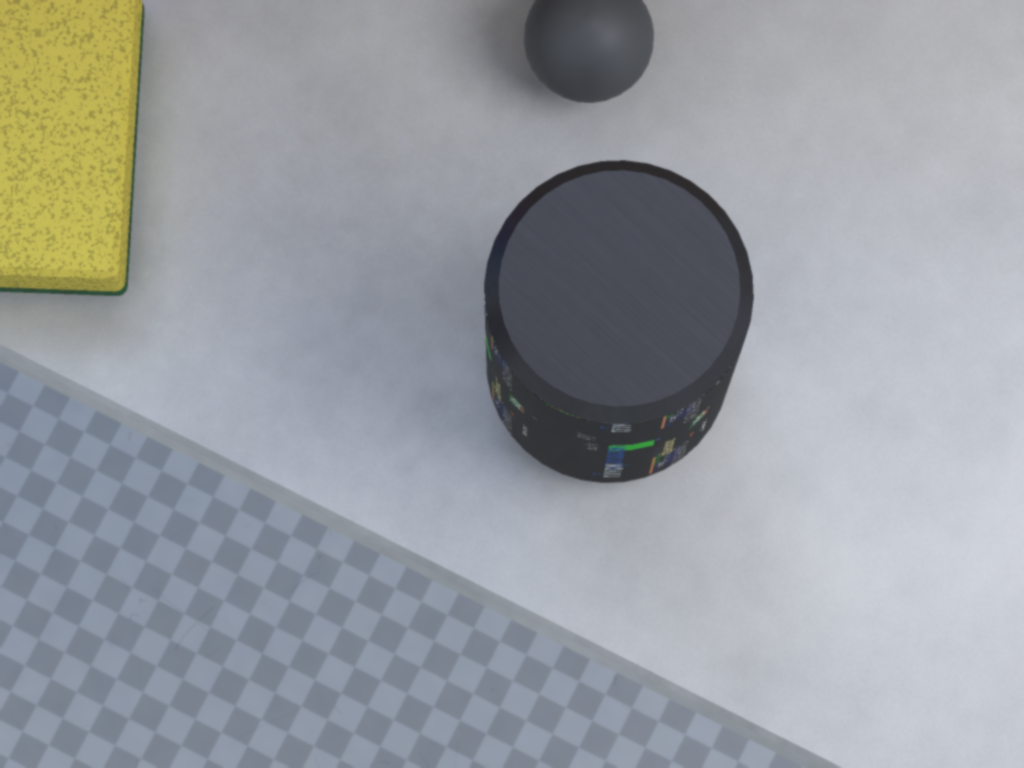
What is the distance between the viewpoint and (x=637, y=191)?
0.911 metres

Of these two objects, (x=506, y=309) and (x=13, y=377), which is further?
(x=13, y=377)

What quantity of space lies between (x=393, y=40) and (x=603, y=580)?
0.181 metres

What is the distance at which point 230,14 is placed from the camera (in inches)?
40.74

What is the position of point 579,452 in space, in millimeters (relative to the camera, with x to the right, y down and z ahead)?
(19, 20, 956)

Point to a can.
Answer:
(614, 319)

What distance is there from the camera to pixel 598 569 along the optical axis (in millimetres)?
1002

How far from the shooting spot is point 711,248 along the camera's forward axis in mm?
908

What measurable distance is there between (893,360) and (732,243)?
0.405ft

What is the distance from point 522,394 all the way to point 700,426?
70 millimetres

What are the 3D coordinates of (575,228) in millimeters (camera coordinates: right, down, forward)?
(17, -43, 909)

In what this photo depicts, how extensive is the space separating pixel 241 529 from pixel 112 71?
0.706m

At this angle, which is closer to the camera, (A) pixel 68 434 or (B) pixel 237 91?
(B) pixel 237 91

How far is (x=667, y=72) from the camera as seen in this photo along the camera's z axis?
1031 mm

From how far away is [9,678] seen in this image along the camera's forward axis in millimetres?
1674

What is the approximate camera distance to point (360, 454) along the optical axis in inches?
39.71

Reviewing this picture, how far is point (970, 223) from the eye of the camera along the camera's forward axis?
3.355ft

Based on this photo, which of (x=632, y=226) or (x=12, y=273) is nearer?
(x=632, y=226)
